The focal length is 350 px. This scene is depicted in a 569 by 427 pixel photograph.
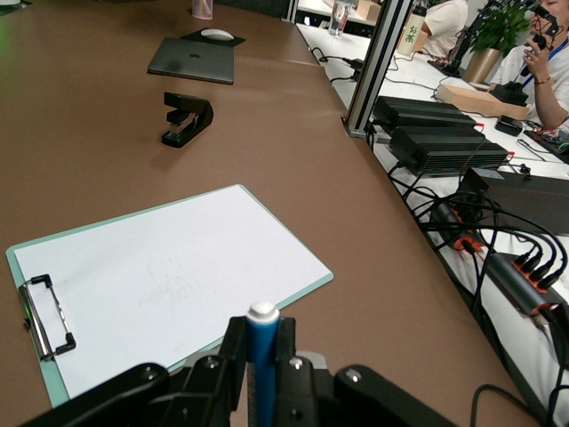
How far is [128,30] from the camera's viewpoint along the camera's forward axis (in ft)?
3.51

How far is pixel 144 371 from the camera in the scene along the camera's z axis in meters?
0.11

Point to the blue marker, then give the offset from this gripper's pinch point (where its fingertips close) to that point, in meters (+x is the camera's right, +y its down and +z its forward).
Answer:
(261,356), offset (0.001, -0.002, -0.023)

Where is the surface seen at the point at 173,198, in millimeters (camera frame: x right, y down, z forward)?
(-162, -23, 494)

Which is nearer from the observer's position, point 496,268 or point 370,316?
point 370,316

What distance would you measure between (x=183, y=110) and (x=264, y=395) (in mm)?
543

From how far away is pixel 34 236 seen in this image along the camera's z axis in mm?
394

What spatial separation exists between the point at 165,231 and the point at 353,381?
1.235ft

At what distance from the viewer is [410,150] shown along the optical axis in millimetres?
719

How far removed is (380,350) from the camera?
0.37 meters

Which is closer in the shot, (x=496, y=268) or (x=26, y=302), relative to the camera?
(x=26, y=302)

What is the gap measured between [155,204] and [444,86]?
3.574 ft

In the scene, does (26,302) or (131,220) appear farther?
(131,220)

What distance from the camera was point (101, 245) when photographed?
1.311 feet

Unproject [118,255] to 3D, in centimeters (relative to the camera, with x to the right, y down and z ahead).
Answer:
(-19.3, 4.7, 39.4)

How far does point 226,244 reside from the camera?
44.3 cm

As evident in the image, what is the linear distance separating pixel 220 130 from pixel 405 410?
25.62 inches

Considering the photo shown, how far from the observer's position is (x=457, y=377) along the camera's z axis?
0.36m
